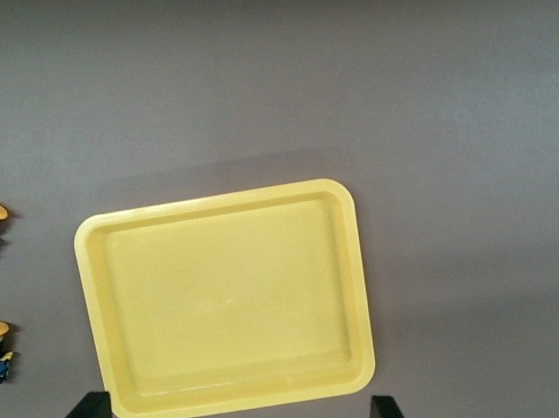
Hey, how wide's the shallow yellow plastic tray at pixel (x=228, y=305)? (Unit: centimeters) roughly 33.2 cm
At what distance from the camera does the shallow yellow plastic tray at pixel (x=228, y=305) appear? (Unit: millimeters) It's about 559 mm away.
